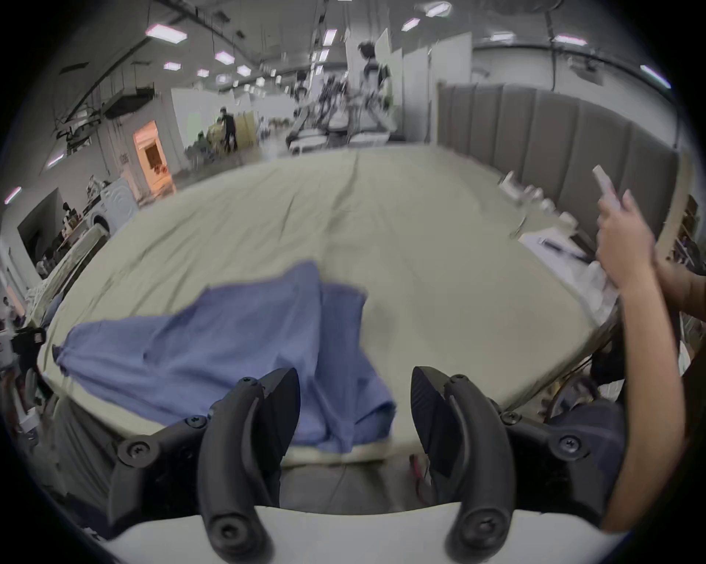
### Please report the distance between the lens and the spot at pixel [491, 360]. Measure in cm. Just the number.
16.5

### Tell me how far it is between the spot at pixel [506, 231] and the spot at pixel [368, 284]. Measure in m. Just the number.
0.288

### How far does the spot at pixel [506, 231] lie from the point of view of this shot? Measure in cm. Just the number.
31.2

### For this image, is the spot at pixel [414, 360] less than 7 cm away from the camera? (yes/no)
no

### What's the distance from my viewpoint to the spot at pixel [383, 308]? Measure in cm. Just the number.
21.9

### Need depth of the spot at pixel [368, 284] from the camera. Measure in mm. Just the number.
245

